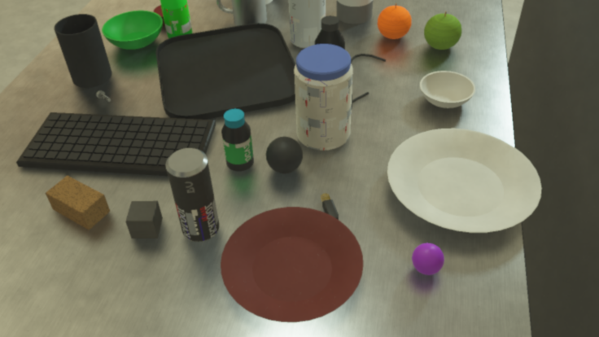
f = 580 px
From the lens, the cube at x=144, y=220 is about 77.9 centimeters away.
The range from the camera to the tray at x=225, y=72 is 109.3 centimeters.
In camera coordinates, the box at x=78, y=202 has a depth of 80.8 centimeters.
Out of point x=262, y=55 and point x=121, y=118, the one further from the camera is point x=262, y=55.
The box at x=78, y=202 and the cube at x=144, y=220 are 10.9 centimeters apart.
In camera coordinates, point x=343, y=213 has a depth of 83.0 centimeters.
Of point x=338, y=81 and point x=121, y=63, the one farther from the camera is point x=121, y=63.
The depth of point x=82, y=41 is 101.1 centimeters.
